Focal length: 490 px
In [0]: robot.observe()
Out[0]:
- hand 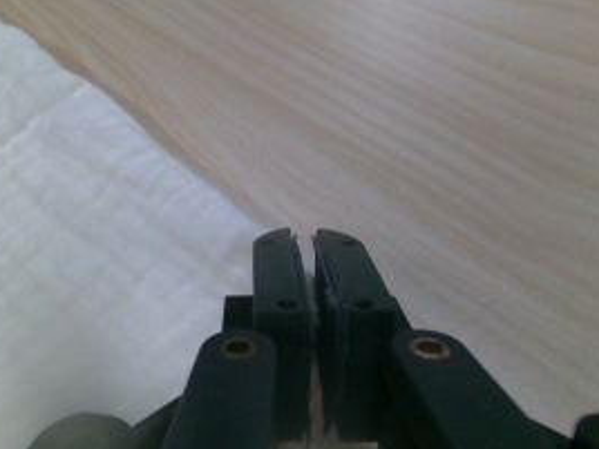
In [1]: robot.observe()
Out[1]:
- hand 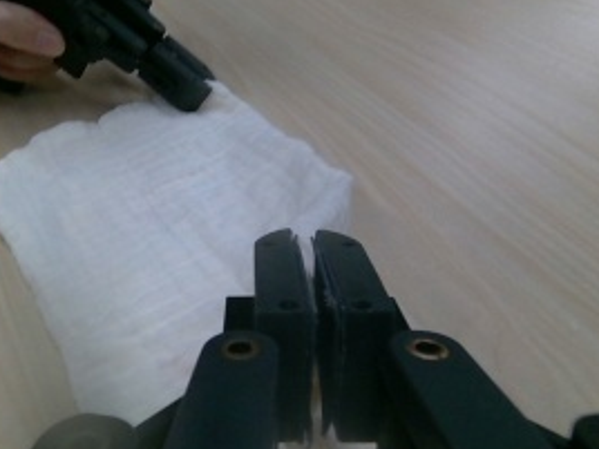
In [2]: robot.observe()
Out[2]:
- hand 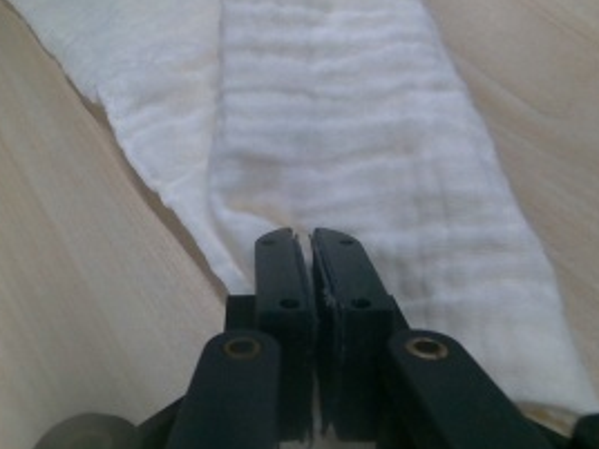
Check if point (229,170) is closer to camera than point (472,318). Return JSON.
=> {"estimate": false}
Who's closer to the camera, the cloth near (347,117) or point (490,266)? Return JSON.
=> {"estimate": "point (490,266)"}
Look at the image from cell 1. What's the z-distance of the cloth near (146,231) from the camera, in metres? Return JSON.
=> {"estimate_m": 0.236}
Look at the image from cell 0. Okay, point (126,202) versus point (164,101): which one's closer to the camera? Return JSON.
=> {"estimate": "point (126,202)"}
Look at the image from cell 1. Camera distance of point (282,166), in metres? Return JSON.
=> {"estimate_m": 0.260}
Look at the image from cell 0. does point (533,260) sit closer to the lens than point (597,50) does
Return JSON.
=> {"estimate": true}
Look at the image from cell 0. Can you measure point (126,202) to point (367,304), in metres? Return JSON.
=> {"estimate_m": 0.093}
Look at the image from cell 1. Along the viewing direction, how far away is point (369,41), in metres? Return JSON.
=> {"estimate_m": 0.346}
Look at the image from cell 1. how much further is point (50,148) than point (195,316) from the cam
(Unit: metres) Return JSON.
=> {"estimate_m": 0.080}
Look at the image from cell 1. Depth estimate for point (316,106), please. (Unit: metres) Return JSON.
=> {"estimate_m": 0.299}
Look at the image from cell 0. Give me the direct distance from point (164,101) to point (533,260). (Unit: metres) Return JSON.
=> {"estimate_m": 0.122}
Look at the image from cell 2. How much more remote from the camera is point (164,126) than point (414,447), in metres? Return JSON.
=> {"estimate_m": 0.081}
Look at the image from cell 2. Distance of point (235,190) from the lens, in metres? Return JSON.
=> {"estimate_m": 0.115}
